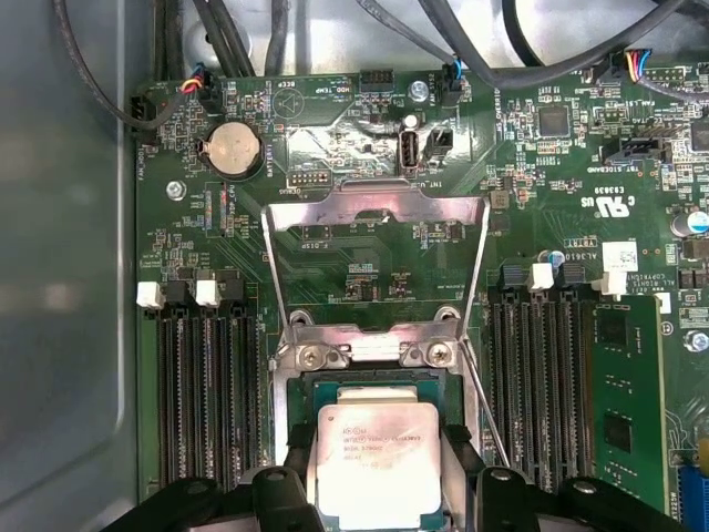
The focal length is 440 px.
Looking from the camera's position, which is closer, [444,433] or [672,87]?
[444,433]

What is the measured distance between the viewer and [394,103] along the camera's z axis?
0.17 m

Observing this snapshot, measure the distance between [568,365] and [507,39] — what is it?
13.4 cm

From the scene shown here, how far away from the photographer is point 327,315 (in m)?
0.17

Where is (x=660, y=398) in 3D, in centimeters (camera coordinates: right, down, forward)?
(9.2, 3.8, 12.9)

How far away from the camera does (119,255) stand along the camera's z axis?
0.530 ft

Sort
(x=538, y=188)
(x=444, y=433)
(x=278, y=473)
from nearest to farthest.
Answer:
(x=278, y=473), (x=444, y=433), (x=538, y=188)

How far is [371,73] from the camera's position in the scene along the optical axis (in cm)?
16.7

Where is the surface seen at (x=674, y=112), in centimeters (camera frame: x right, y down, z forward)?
(12.4, -6.1, 16.8)

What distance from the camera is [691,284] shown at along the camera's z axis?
163 mm

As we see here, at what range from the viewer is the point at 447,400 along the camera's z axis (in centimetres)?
16.1

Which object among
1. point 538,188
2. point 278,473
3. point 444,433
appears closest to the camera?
point 278,473

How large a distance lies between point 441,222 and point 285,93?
3.09 inches

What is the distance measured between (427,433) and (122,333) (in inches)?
4.57

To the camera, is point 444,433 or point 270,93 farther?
point 270,93

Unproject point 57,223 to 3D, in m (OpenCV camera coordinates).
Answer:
(-0.087, -0.014, 0.129)

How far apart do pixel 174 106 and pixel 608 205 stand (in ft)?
0.54

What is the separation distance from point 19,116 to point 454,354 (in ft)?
0.49

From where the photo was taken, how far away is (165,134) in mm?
171

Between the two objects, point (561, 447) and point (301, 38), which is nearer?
point (561, 447)

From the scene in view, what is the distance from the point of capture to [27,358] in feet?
0.38

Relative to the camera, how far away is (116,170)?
162 millimetres

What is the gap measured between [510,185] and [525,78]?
3.9 centimetres
